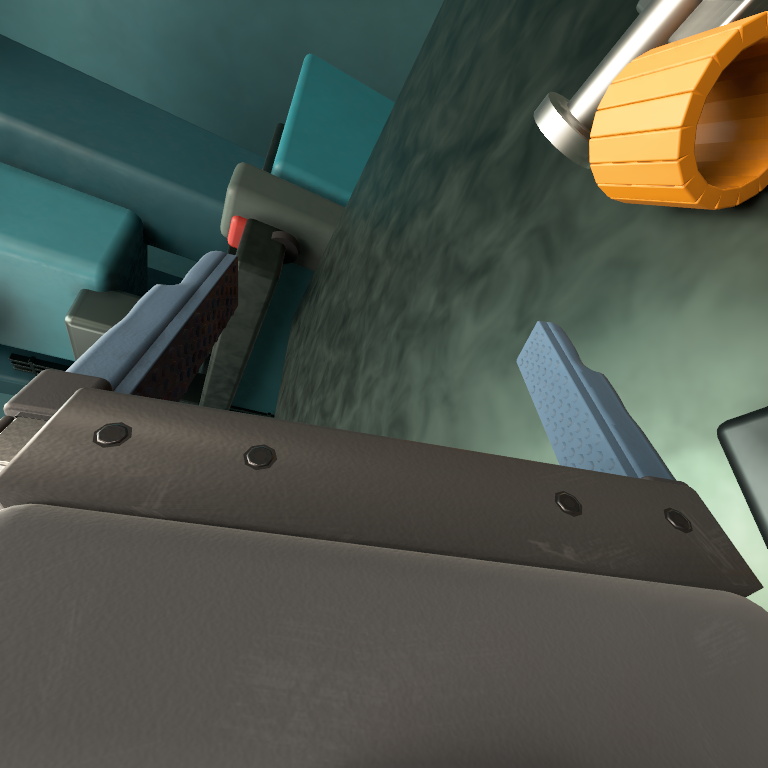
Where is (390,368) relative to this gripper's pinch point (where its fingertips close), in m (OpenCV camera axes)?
(0.006, 0.008, 0.345)

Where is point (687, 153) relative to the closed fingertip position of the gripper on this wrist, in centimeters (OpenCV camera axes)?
(11.5, -6.2, 0.3)

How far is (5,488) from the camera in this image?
0.157 feet

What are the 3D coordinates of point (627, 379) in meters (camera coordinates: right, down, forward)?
(0.126, -0.002, 0.206)

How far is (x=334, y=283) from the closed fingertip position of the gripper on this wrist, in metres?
0.816

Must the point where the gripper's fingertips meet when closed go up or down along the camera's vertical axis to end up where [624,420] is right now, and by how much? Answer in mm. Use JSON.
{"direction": "down", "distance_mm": 37}

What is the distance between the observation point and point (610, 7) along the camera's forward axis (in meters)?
0.294

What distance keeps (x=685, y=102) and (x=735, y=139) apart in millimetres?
60

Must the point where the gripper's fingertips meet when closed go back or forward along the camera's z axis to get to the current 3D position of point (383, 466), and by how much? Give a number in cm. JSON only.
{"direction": "back", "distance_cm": 8.7}

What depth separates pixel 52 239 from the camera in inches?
52.08

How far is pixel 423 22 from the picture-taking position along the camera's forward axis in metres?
2.708

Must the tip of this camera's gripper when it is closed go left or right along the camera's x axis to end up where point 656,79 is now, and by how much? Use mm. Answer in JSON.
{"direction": "right", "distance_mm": 106}

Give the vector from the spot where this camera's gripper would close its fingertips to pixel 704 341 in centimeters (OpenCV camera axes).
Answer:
(14.1, 0.8, 2.7)

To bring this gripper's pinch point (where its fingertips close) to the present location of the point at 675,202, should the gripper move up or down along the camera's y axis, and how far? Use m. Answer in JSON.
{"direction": "up", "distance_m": 0.052}

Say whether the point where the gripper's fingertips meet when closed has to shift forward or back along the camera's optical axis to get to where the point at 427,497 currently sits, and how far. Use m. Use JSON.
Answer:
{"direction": "back", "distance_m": 0.090}

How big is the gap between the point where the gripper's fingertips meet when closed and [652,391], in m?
0.139

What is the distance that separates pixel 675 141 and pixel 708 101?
68mm

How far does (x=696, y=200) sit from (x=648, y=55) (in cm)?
6.8

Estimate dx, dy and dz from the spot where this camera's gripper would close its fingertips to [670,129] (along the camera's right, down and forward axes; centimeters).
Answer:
(10.7, -7.0, 0.2)

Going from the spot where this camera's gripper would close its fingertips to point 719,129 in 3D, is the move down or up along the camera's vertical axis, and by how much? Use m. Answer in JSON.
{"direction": "up", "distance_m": 0.092}
